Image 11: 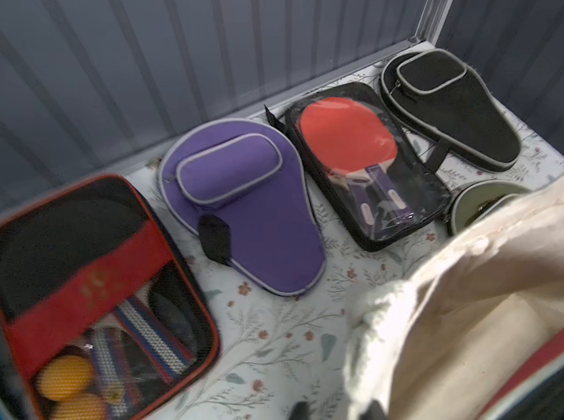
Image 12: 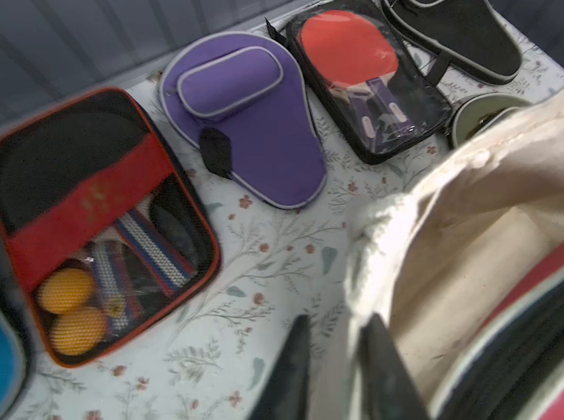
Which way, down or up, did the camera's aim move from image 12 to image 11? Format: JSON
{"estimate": "up"}
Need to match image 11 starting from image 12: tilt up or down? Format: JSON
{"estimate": "up"}
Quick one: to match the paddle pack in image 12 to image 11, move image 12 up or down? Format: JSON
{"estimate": "down"}
